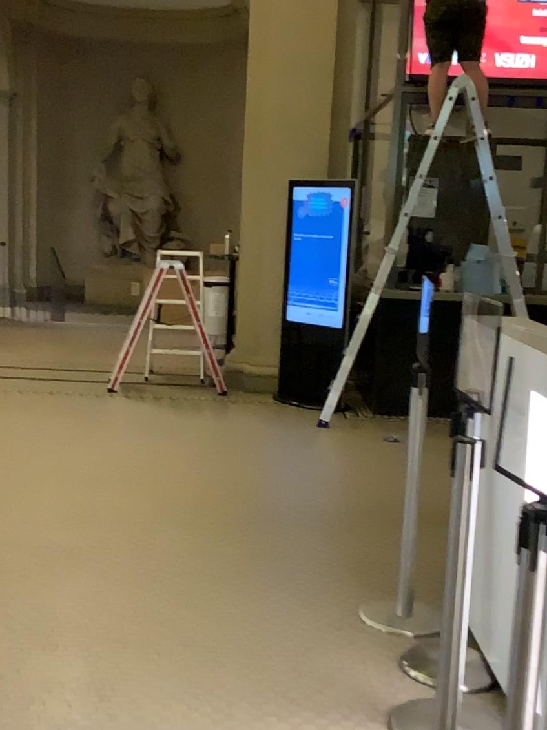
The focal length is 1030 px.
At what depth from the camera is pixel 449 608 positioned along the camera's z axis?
3568 millimetres

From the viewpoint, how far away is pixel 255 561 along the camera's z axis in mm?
4473

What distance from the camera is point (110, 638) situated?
357 cm

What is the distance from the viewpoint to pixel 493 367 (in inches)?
125

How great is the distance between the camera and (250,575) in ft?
14.1

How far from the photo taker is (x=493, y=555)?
3510 millimetres
